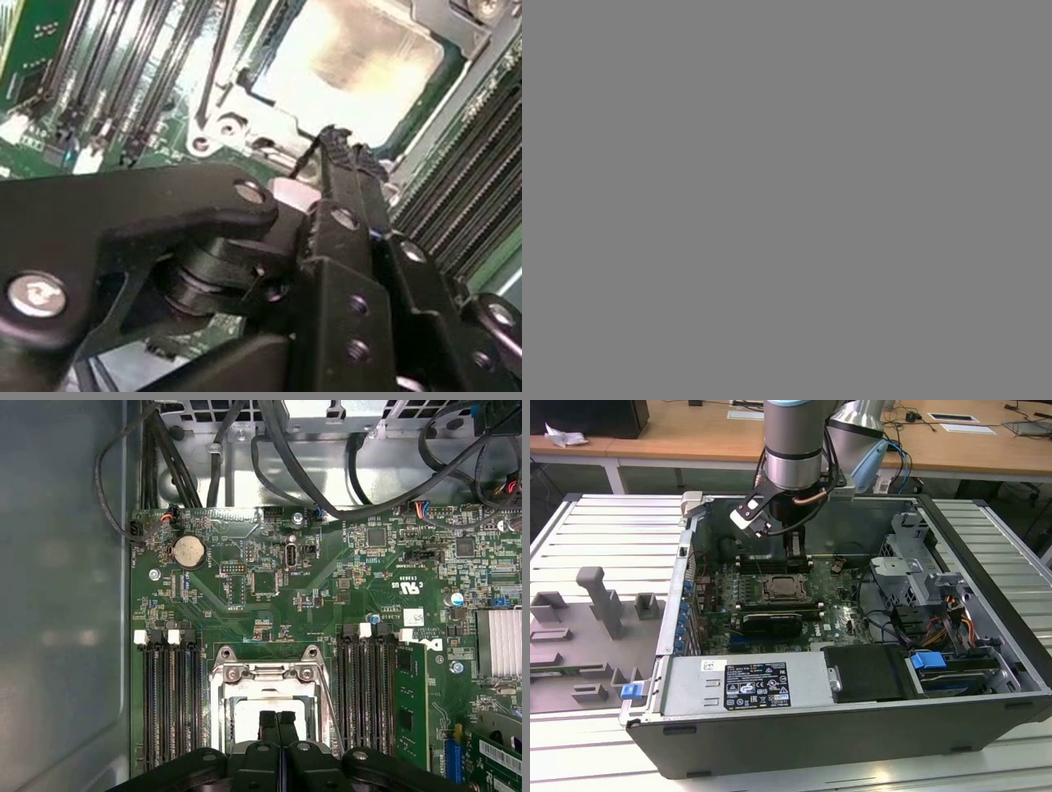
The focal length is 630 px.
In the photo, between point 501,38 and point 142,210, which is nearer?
point 142,210

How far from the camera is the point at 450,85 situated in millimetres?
188

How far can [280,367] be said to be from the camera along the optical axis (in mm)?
81

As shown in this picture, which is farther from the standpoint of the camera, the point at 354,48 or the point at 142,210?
the point at 354,48

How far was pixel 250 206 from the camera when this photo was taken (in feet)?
0.366

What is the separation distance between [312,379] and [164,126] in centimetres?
14.3

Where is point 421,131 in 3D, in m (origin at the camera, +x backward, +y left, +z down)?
(-0.197, -0.050, -0.020)

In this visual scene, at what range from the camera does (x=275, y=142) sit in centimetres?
20.0

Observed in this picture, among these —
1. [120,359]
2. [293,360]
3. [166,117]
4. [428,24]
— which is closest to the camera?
[293,360]

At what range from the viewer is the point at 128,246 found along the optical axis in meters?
0.089

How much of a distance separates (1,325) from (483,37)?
0.155 meters

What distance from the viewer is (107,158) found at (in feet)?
0.650

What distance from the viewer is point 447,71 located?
0.603 feet

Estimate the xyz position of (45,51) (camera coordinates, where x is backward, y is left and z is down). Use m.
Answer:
(-0.178, 0.059, -0.040)

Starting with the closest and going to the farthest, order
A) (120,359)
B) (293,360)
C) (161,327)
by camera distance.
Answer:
(293,360), (161,327), (120,359)

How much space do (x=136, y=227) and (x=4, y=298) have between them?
0.025 metres

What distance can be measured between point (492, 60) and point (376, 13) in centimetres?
3.9

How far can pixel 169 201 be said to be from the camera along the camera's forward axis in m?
0.099

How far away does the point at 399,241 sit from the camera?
126 millimetres

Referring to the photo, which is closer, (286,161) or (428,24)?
(428,24)

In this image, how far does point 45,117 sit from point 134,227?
0.421ft

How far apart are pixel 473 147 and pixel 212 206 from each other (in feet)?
0.411

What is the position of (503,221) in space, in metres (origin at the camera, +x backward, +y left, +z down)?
(-0.216, -0.085, 0.009)
